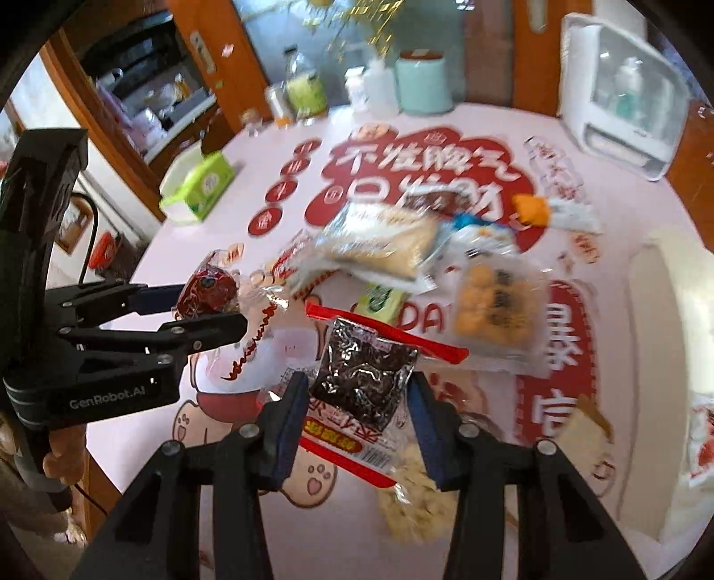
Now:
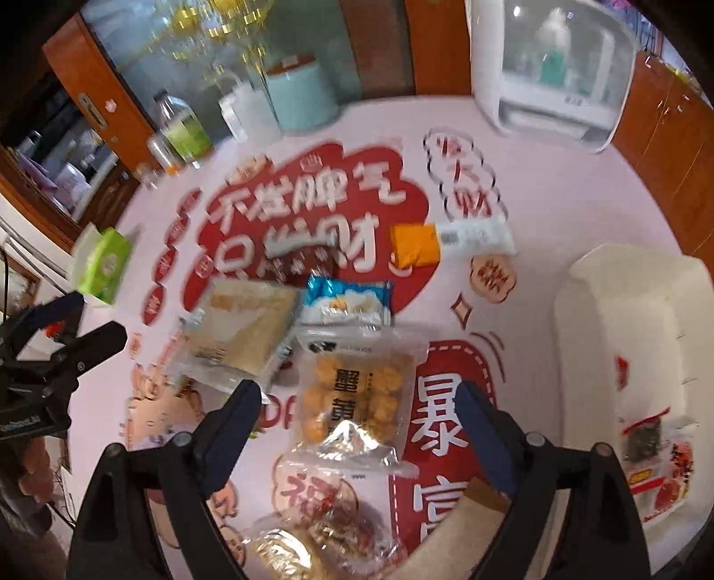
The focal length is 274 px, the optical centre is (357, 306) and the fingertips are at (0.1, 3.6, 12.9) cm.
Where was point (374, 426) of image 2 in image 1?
[524, 320]
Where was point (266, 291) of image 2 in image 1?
[417, 212]
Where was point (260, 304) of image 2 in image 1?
[414, 219]
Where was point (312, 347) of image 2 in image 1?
[470, 253]
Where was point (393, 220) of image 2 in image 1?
[510, 191]
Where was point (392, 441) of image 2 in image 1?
[532, 341]
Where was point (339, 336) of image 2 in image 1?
[491, 250]
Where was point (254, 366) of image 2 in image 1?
[410, 263]
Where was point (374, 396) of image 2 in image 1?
[524, 295]
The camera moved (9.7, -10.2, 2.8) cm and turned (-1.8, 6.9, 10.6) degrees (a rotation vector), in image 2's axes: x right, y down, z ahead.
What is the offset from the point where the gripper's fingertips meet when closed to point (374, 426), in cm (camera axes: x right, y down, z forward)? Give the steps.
In image 1: (524, 320)
Lens distortion: too large to triangulate
Depth by eye ≈ 17.4 cm
Right of the camera ≈ 1.1 cm
Down from the camera ≈ 8.2 cm
From the fingertips = (right, down, depth) - fingertips = (1.1, 8.2, 17.4) - (0.1, 3.6, 12.9) = (1.0, 4.6, 4.5) cm
Would closing now pinch that exact spot? no
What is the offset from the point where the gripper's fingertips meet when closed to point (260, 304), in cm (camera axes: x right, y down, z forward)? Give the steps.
In image 1: (414, 219)
Lens distortion: small
With the camera's turn undone = (414, 219) rotated by (1.8, -6.9, -10.6) degrees = (363, 205)
Disparity in x = 363 - 260 = 103 px
Pixels from centre = 363 - 357 = 6 px
Depth = (focal length · move right - pixels from centre · move ahead) / disparity = (274 · 9.7 - 6 · 2.8) / 103 = (2657.8 - 16.8) / 103 = 2641 / 103 = 25.6 cm
Right of the camera ≈ -9.5 cm
Down from the camera ≈ -0.3 cm
From the fingertips = (right, down, depth) - fingertips = (-9.5, -0.3, 25.6) - (0.1, 3.6, 12.9) = (-9.6, -3.9, 12.7) cm
Would closing now pinch that exact spot? no
